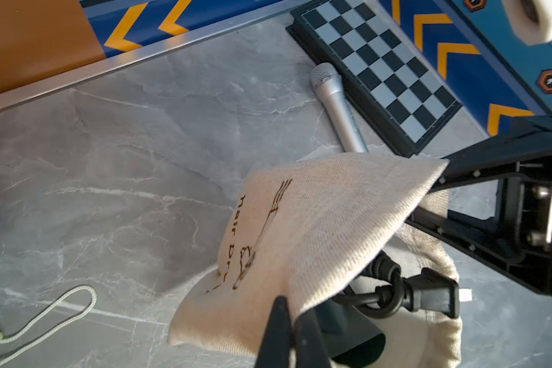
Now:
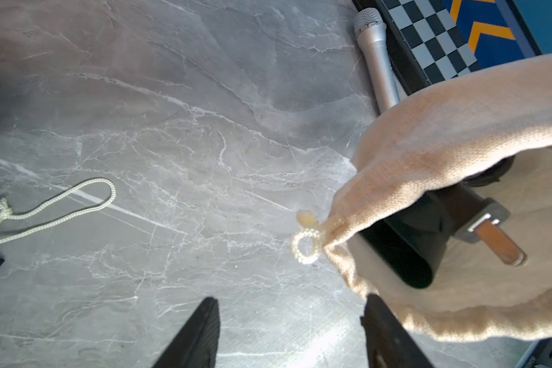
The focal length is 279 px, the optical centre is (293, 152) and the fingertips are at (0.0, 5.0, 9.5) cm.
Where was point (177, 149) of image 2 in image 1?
[151, 242]
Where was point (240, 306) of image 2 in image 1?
out of view
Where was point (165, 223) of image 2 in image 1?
[145, 317]
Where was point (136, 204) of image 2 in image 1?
[116, 304]
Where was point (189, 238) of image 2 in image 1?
[169, 328]
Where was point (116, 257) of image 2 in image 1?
[100, 361]
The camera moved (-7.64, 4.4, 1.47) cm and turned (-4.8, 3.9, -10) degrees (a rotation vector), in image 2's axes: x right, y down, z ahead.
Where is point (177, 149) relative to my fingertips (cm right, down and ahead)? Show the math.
Same point in image 1: (151, 242)
Lens distortion: small
Without the rotation = (151, 242) rotated by (4.8, -3.9, 10) degrees = (117, 192)
Parallax in x = 117 - 177 = -60 px
Pixels from centre = 117 - 293 = -176 px
Depth = (focal length · move right - pixels from centre · move ahead) / parallax = (279 · (-7.64) - (-176) · 1.47) / (-60) = (-2131.56 - (-258.72)) / (-60) = -1872.84 / (-60) = 31.2 cm
Right of the camera = (x - centre x) · depth / focal length = (177 - 293) · 31.2 / 279 = -13.0 cm
Down from the camera = (y - centre y) · depth / focal length = (149 - 152) · 31.2 / 279 = -0.3 cm
Offset = (right, down, depth) - fingertips = (-13.0, -0.3, 31.2) - (0.0, 5.0, 9.5) = (-13.0, -5.3, 21.7) cm
Between the fingers? no
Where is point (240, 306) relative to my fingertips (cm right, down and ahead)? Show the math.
Same point in image 1: out of view, so can't triangulate
Estimated depth ≈ 30.6 cm
Right of the camera ≈ -5.8 cm
Down from the camera ≈ 15.8 cm
Offset = (right, down, depth) - fingertips = (-5.8, 15.8, 30.6) - (0.0, 5.0, 9.5) = (-5.8, 10.8, 21.1) cm
Between the fingers? no
